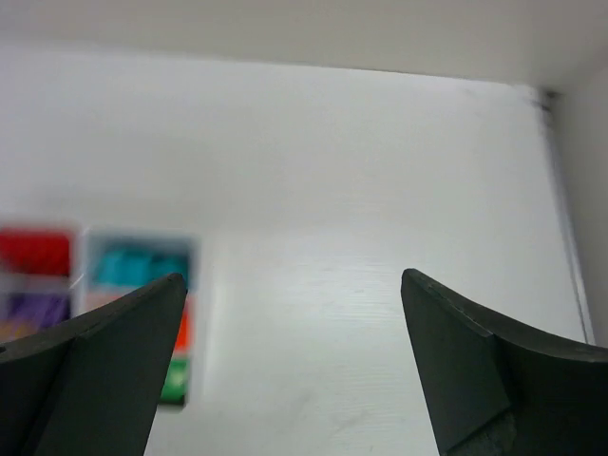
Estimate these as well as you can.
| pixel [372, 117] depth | 52 cm |
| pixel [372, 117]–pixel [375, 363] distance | 32 cm |
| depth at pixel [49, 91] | 47 cm |
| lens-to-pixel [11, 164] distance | 44 cm |
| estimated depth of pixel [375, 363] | 42 cm |
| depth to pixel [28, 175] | 44 cm |
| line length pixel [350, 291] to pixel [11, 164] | 43 cm |
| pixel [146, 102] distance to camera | 48 cm |
